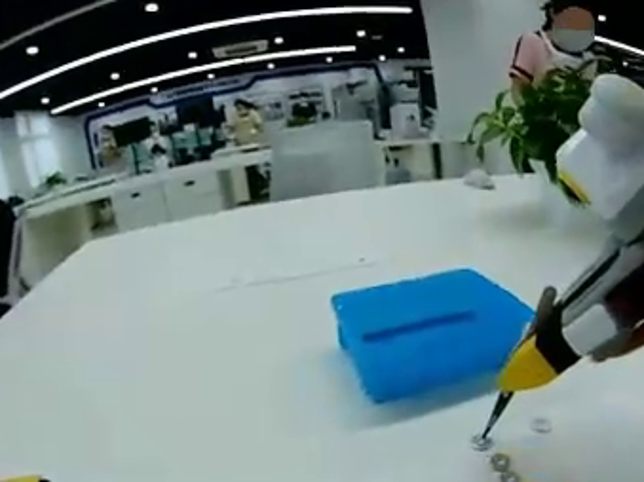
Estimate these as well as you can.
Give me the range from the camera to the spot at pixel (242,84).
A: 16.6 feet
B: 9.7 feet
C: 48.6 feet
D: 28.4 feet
A
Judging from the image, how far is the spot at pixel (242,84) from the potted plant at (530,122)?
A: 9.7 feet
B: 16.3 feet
B
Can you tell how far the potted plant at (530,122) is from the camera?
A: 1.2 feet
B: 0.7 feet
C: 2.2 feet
C
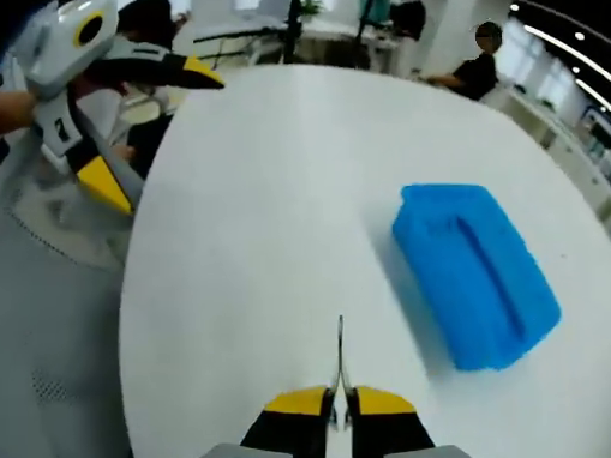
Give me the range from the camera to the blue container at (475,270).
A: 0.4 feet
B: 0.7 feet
B
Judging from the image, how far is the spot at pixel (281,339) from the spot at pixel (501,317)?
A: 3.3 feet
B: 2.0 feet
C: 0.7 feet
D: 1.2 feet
C
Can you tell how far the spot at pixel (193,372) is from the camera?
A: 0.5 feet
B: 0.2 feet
A
